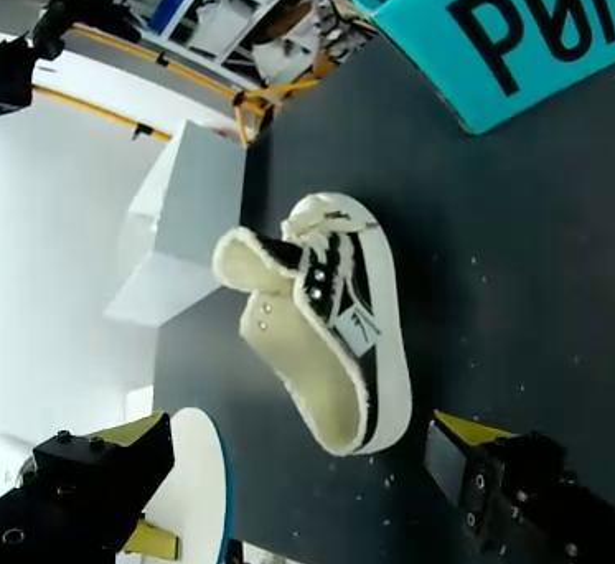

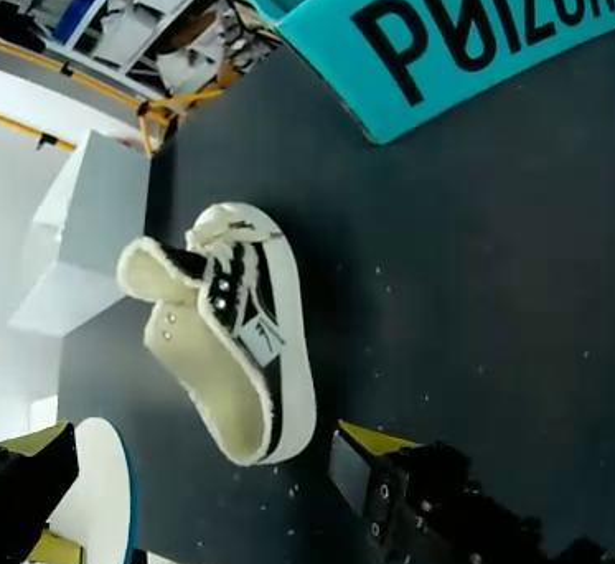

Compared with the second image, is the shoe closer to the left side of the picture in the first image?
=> no
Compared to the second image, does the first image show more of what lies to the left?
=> yes
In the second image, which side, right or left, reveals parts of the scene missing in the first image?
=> right
